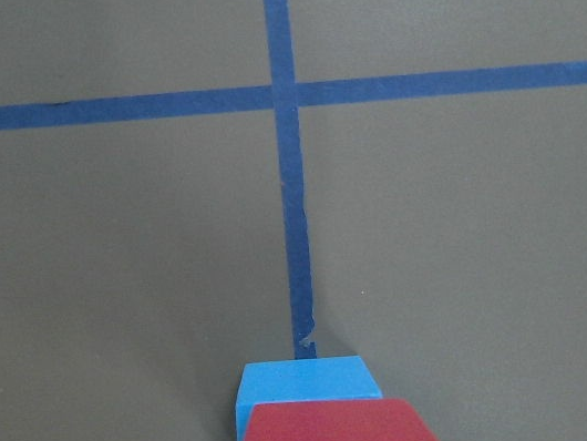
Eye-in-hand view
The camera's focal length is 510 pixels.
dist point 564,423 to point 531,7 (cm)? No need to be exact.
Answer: 18 centimetres
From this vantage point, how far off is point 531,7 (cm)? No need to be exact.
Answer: 22 centimetres
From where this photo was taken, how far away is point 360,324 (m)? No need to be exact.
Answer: 0.22 metres
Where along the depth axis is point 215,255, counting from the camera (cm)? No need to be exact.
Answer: 22 centimetres
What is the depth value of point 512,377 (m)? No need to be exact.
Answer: 0.22 metres
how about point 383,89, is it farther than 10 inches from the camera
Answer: No
